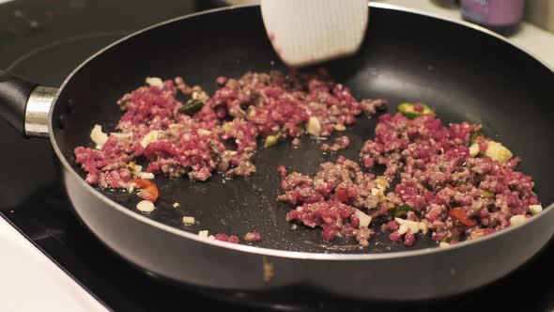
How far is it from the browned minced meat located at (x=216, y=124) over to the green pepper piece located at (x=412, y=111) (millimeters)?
107
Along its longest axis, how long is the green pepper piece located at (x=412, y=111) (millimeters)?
21
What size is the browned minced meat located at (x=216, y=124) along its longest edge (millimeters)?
169
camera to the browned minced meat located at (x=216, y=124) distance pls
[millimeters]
551
